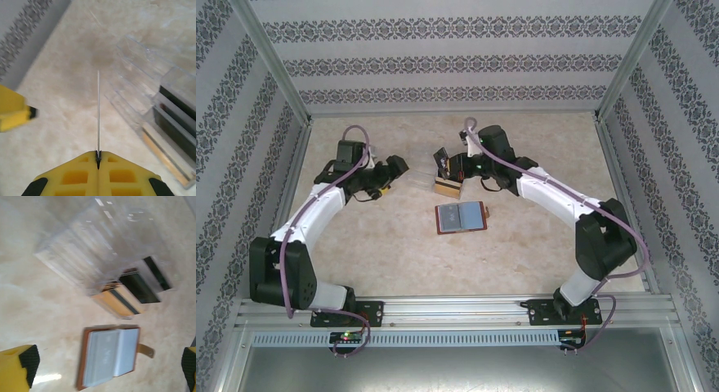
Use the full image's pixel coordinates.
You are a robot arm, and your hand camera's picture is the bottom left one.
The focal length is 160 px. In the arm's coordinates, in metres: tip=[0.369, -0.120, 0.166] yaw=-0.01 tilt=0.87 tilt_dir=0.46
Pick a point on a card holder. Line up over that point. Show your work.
Card holder: pixel (99, 241)
Going straight down, the gripper lands at: (22, 313)
Error right in the picture: about 0.124 m
Error up in the picture: about 0.107 m
Picture right, in the arm's axes = (cos(yaw), sin(yaw)) = (cos(-0.01), sin(-0.01)) = (1.000, -0.010)
Picture up, in the arm's axes = (-sin(yaw), cos(yaw)) = (0.010, 1.000)
Move = error right * picture right + error up * picture up = 0.124 * (1.000, -0.010) + 0.107 * (0.010, 1.000) = (0.125, 0.106) m
Goal = tip + move = (0.369, -0.120) + (0.125, 0.106) = (0.494, -0.014) m
Length of the move = sqrt(0.125^2 + 0.106^2) = 0.164 m
Lined up before moving (within 0.02 m)? 0.164 >= 0.02, so no
